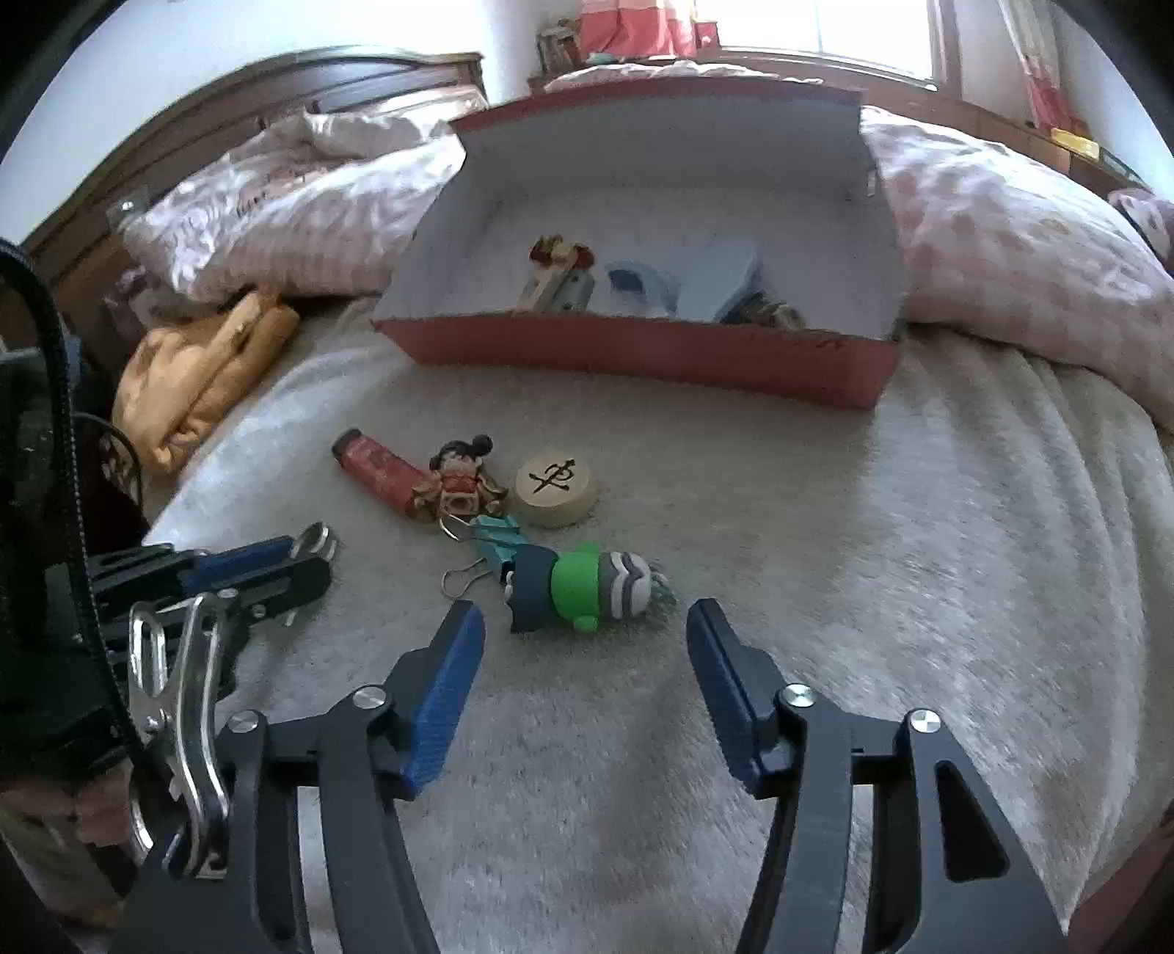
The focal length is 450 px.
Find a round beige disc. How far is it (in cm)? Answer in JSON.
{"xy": [556, 485], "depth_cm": 16.6}
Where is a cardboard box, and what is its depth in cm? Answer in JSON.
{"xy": [646, 170], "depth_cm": 25.4}
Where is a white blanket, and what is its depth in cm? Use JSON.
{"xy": [963, 548], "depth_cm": 12.7}
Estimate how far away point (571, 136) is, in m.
0.24
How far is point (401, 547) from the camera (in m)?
0.18
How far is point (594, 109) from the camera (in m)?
0.21
